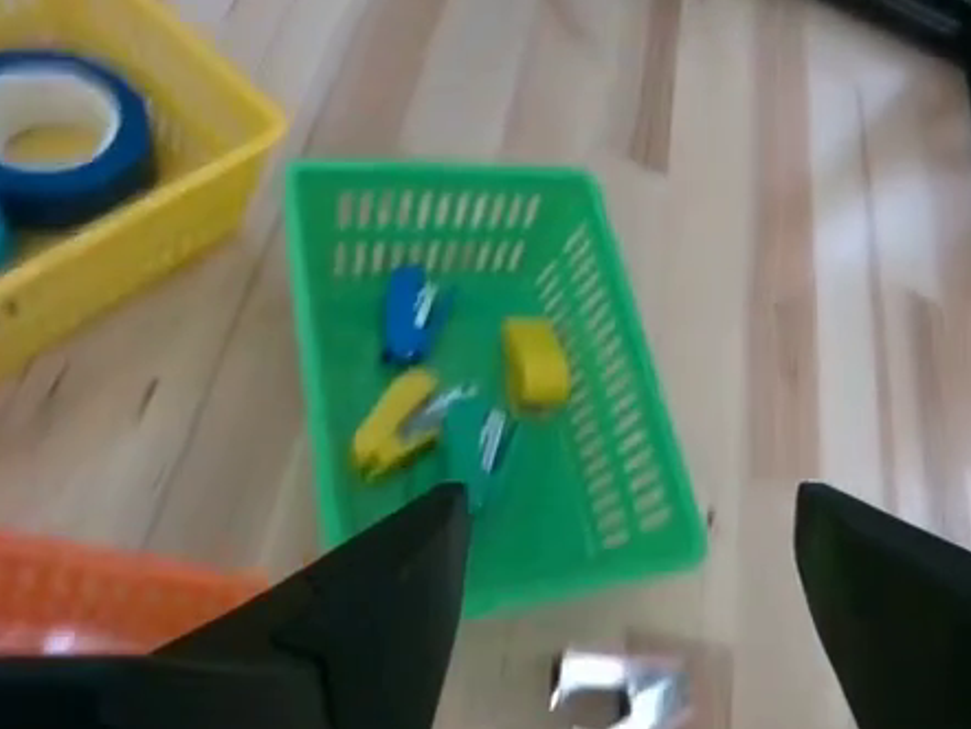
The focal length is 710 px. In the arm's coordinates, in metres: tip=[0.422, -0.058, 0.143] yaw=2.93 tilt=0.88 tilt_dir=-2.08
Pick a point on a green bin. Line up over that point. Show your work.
Green bin: pixel (600, 457)
Spot straight below the gripper: (489, 620)
Error right in the picture ≈ 0.047 m
Error up in the picture ≈ 0.066 m
Picture right, in the arm's axes = (cos(yaw), sin(yaw)) = (cos(2.93), sin(2.93)) = (-0.978, 0.210)
Picture up, in the arm's axes = (-sin(yaw), cos(yaw)) = (-0.210, -0.978)
Move = error right * picture right + error up * picture up = 0.047 * (-0.978, 0.210) + 0.066 * (-0.210, -0.978) = (-0.060, -0.055) m
New position = tip + move = (0.422, -0.058) + (-0.060, -0.055) = (0.362, -0.113) m
Distance to move = sqrt((-0.060)^2 + (-0.055)^2) = 0.081 m
Lined up before the move (within 0.02 m)? 0.081 >= 0.02, so no
